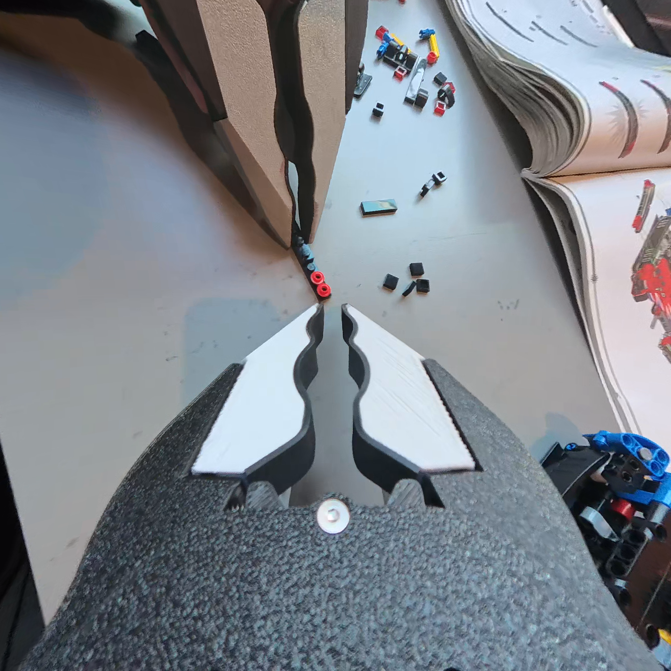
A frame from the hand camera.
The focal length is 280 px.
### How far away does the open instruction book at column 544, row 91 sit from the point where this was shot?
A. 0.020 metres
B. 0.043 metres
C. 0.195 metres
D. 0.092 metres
C.

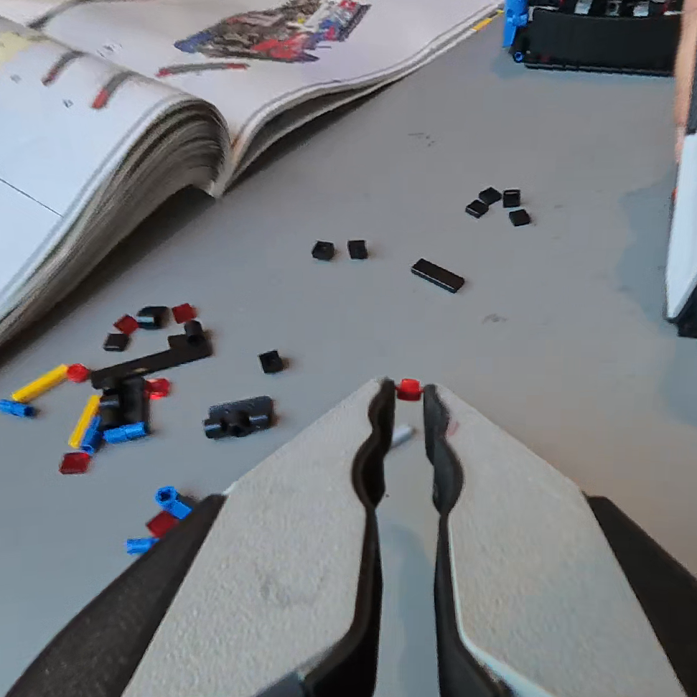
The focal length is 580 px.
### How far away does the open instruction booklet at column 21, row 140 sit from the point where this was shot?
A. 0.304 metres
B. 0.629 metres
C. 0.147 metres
A.

